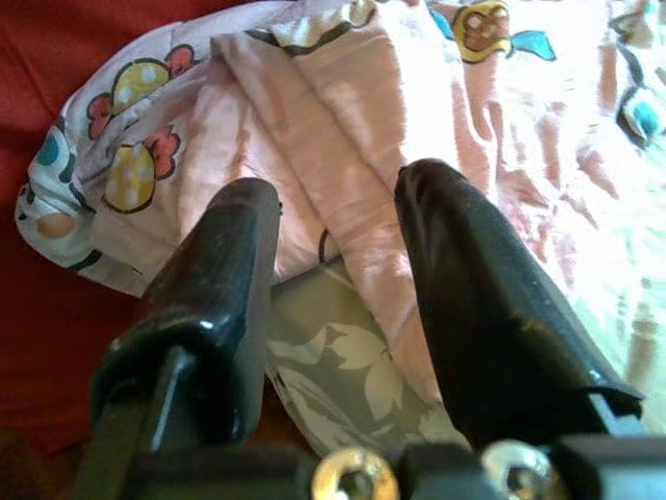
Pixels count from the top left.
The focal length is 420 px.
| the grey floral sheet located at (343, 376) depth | 322 mm. |
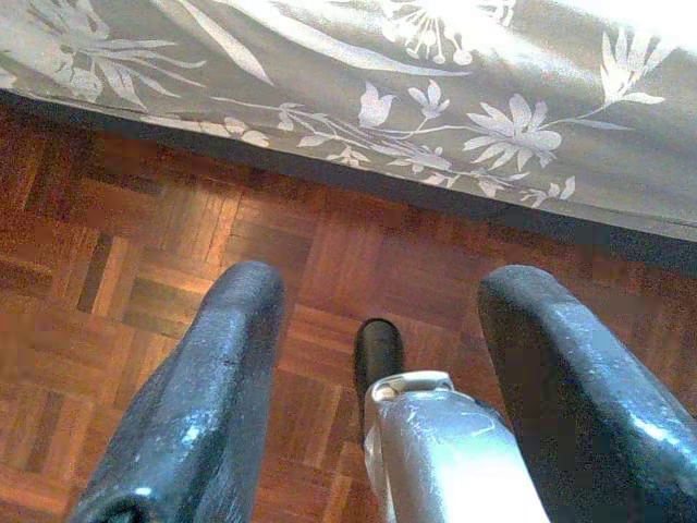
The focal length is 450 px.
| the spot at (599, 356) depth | 65 mm. |
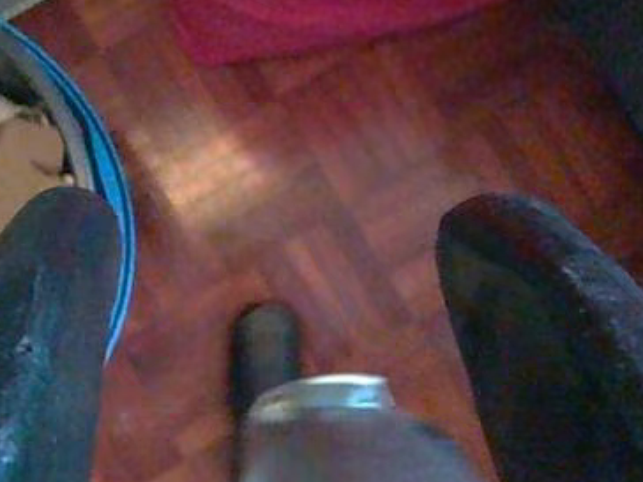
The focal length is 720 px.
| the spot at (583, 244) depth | 84 mm. |
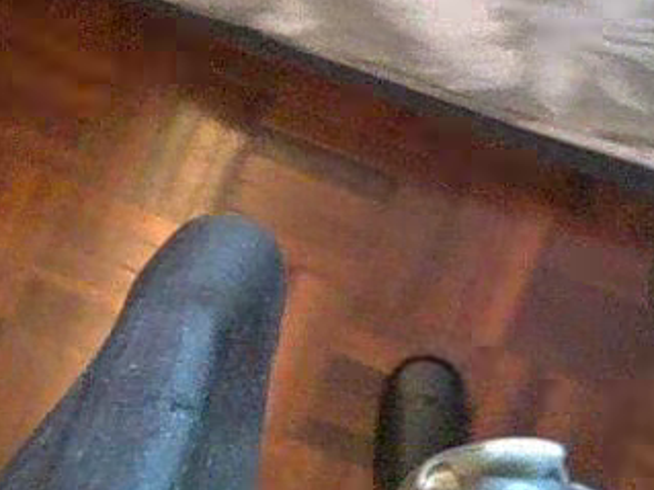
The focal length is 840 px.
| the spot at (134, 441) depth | 63 mm. |
